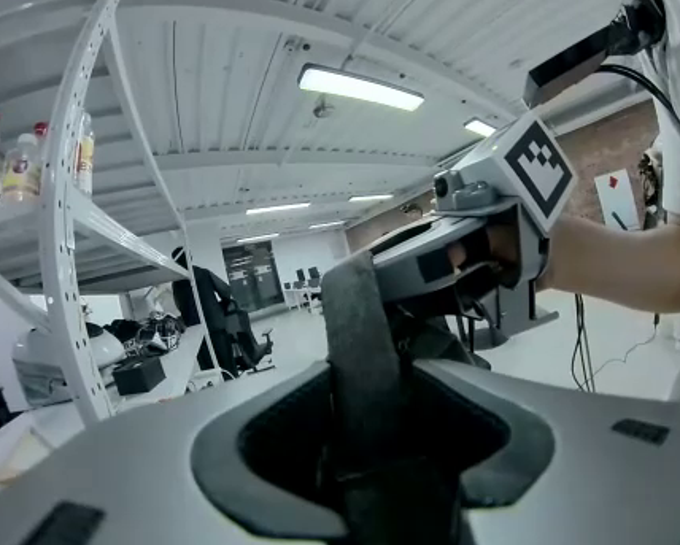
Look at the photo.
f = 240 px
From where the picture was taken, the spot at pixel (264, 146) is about 2.87 meters away.
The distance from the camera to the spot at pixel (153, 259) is 0.73 meters.
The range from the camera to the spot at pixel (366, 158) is 3.76 meters.
